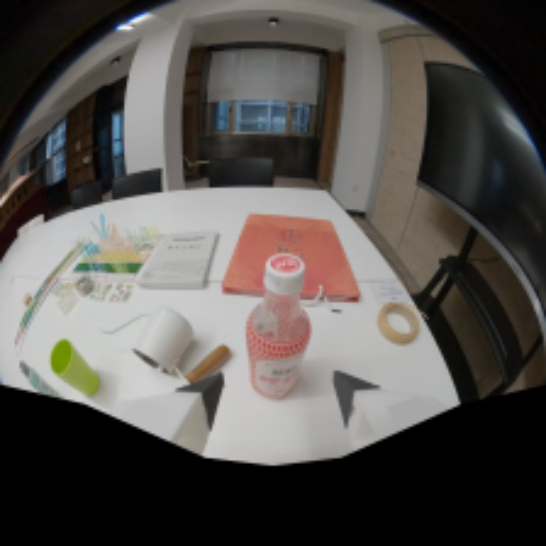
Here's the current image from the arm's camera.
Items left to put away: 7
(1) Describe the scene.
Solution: A wide, round view shows a white table in a room with dark chairs, a window and a large black screen. On the table are a bottle with a red-and-white pattern, a white pot-like vessel with a wooden handle, a green cup, a roll of tape, a grey book and an orange-red folder. The gripper's tips are visible near the bottom.
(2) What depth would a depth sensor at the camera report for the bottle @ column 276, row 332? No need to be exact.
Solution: 18 cm
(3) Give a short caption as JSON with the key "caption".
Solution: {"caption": "A patterned bottle and assorted items on a white table, seen from a gripper camera"}
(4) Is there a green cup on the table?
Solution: Yes, there is a green cup on the table.
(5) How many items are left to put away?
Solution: There are 7 items left to put away.
